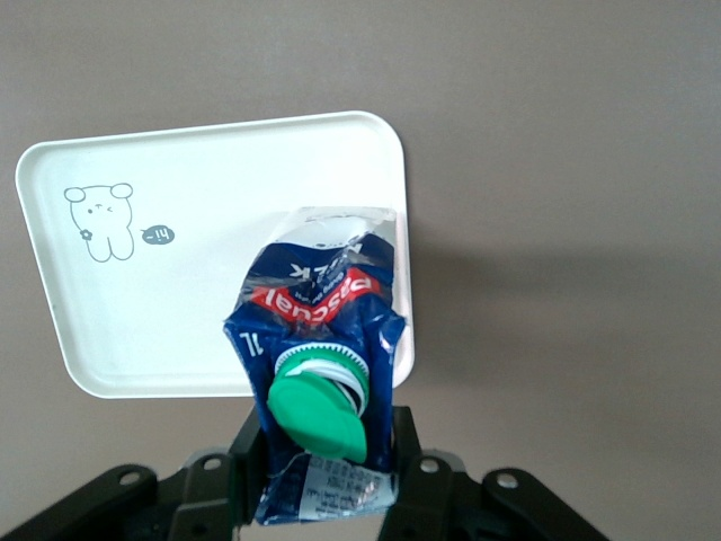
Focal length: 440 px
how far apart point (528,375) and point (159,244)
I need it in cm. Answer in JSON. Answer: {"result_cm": 32.0}
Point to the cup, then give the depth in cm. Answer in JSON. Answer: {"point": null, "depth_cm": null}
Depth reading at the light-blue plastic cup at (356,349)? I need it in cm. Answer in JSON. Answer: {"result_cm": null}
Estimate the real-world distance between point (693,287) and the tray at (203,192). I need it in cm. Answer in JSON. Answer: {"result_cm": 38.1}
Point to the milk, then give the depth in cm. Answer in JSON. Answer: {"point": [321, 315], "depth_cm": 15.0}
